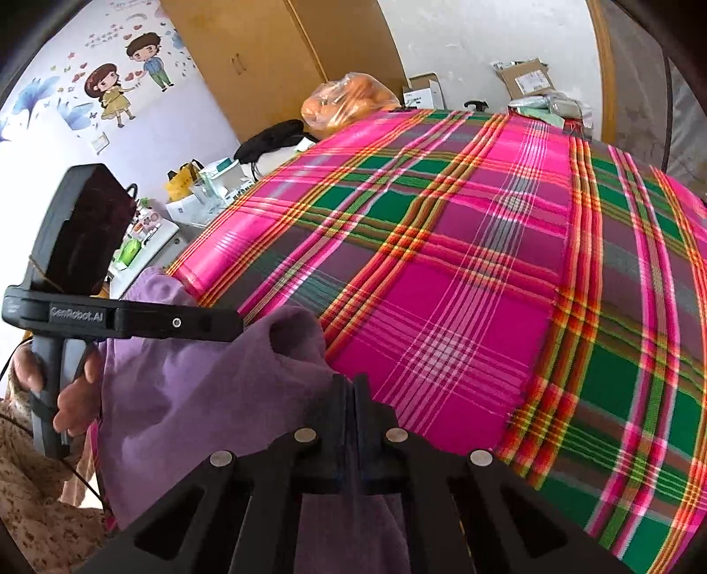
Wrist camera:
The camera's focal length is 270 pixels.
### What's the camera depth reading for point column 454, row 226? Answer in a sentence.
I'd say 18.5 centimetres.

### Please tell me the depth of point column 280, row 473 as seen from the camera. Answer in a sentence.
I'd estimate 6.1 centimetres.

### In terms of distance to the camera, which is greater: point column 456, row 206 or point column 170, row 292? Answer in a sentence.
Point column 170, row 292 is more distant.

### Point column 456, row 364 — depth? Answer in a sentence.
I'd estimate 12.9 centimetres.

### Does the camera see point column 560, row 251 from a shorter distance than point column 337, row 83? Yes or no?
Yes.

